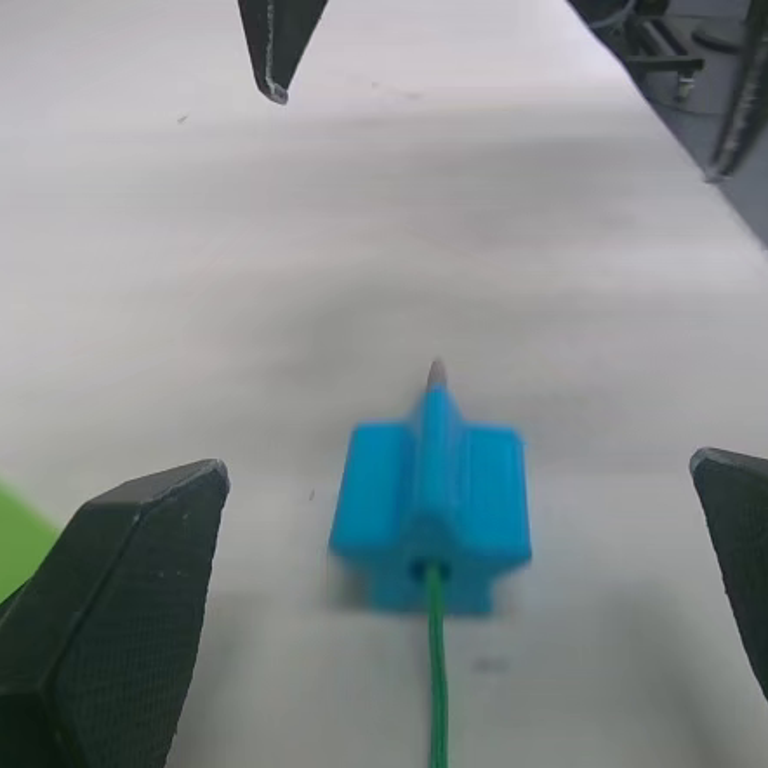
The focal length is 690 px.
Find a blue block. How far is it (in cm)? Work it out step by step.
Position in the image: (431, 494)
Endpoints: (341, 489), (525, 497)
Apparent size = sqrt((525 - 341)**2 + (497 - 489)**2) = 184 px
Physical size ~ 3.0 cm
Depth = focal length * physical size / apparent size = 690 * 3.0 / 184 = 11.2 cm
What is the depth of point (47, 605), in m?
0.061
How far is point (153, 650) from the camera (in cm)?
7.2
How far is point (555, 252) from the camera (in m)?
0.208
